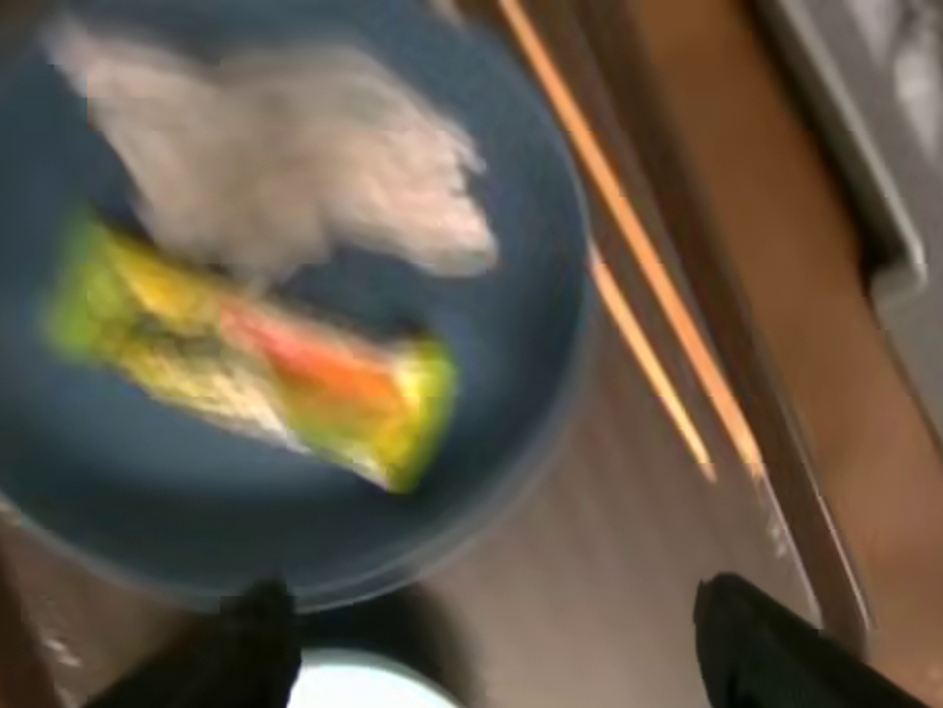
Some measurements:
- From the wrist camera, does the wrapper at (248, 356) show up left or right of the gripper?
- The wrapper at (248, 356) is positioned to the gripper's left.
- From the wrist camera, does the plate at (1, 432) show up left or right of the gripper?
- The plate at (1, 432) is positioned to the gripper's left.
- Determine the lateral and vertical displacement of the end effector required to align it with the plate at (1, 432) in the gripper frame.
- In the end effector's frame, pointing the fingers straight at the plate at (1, 432) calls for a shift of 14.2 centimeters left and 3.0 centimeters down.
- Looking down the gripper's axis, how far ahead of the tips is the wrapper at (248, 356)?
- Depth-wise, along the approach, the wrapper at (248, 356) lies in front of the fingers by 13.8 centimeters.
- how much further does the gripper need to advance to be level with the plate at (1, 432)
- The gripper's remaining advance to be level with the plate at (1, 432) is 9.6 centimeters.
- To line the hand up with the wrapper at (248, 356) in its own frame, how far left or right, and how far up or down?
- The alignment correction needed for the wrapper at (248, 356) in the gripper's own frame is 8.2 centimeters left and 2.4 centimeters down.
